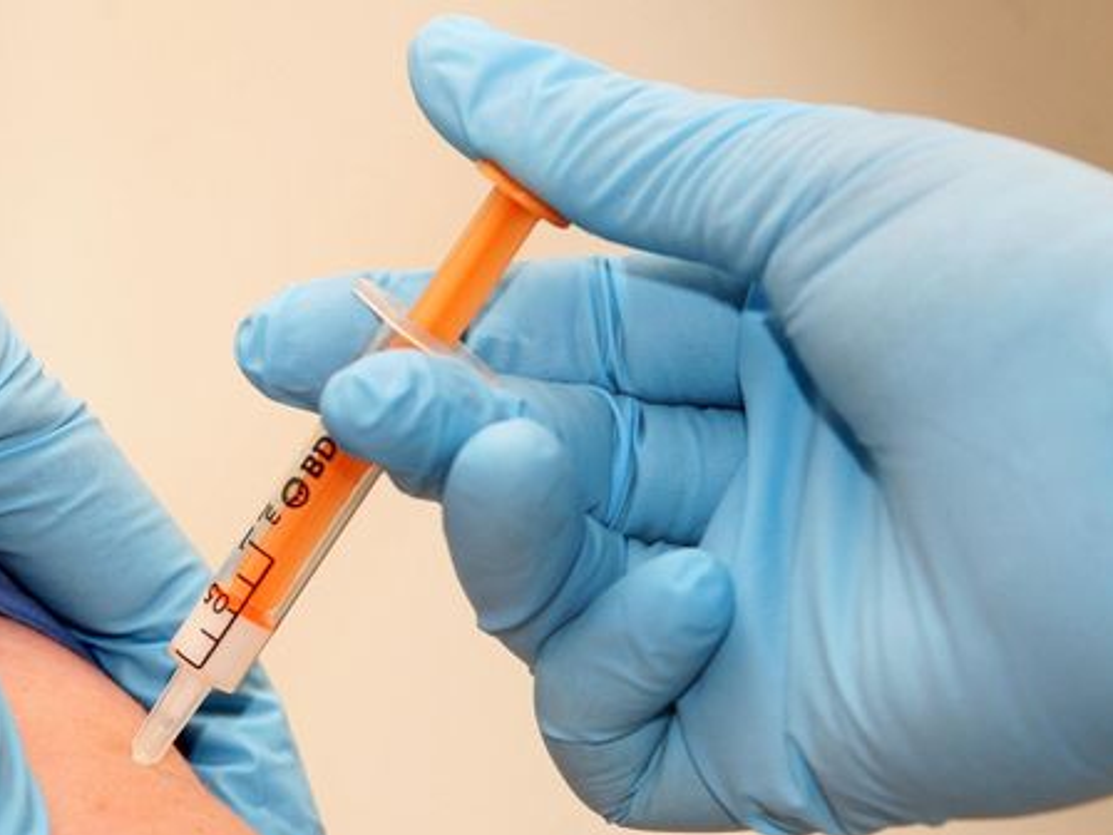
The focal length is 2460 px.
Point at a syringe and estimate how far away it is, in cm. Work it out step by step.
Pixel: (326, 480)
Endpoints: (137, 759), (520, 187)
Apparent size = sqrt((520 - 137)^2 + (759 - 187)^2) = 688 px
Real size: about 9.3 cm
Depth = focal length * real size / apparent size = 2460 * 9.3 / 688 = 33.3 cm
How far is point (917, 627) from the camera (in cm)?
29.8
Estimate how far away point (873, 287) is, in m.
0.299
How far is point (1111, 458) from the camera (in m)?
0.273
